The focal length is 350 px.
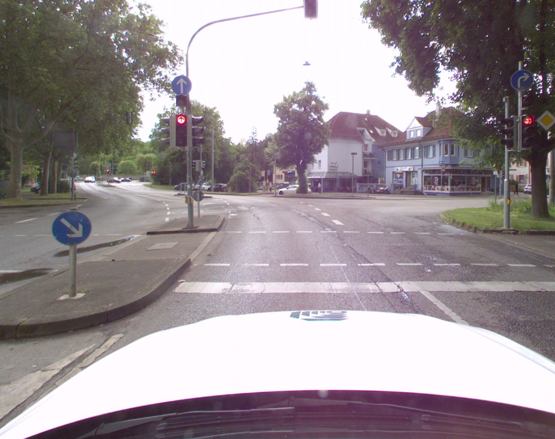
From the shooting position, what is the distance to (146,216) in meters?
16.5

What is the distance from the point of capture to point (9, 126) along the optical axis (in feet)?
79.1

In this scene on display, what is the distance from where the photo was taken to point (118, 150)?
54118mm

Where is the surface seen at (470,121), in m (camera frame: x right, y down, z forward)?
(8.03, -3.98, 13.34)

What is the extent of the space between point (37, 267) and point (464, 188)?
4446cm

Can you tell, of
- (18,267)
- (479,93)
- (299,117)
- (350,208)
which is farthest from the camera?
(299,117)

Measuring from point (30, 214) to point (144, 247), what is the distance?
13.9 m

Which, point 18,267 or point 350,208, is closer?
point 18,267

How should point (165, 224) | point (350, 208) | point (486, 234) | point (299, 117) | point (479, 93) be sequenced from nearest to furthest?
point (486, 234)
point (165, 224)
point (479, 93)
point (350, 208)
point (299, 117)

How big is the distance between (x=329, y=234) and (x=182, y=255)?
4.18 meters

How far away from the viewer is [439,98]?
15115 millimetres

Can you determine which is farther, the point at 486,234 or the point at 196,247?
the point at 486,234

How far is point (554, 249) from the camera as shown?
735cm

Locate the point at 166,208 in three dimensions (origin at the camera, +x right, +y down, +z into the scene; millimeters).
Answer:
(-6131, -672, 20528)

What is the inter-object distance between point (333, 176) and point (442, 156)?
19.0m

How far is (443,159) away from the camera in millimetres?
40951

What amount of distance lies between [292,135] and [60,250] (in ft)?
97.8

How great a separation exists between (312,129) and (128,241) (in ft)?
88.0

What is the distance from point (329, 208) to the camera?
63.0 feet

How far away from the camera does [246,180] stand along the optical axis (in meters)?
44.0

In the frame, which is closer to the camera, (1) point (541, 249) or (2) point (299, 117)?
(1) point (541, 249)

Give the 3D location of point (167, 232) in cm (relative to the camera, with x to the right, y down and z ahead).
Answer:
(-316, 34, 1082)

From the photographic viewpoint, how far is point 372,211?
1751 cm
